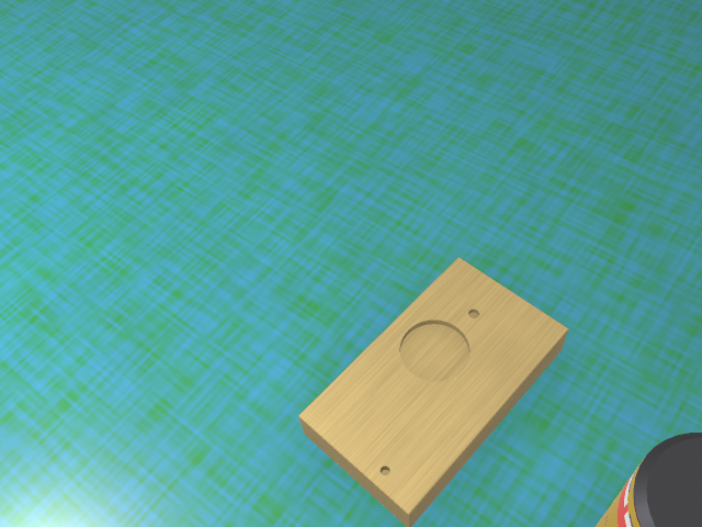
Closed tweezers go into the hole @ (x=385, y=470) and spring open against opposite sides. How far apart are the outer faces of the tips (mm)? 6 millimeters.
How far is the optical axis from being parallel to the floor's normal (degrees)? 36 degrees.
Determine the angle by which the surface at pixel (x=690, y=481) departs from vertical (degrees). 90 degrees.
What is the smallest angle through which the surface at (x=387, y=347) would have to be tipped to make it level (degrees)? 0 degrees.
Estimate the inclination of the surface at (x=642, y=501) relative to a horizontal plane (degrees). 43 degrees.
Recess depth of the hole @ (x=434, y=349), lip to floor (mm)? 5 millimeters.
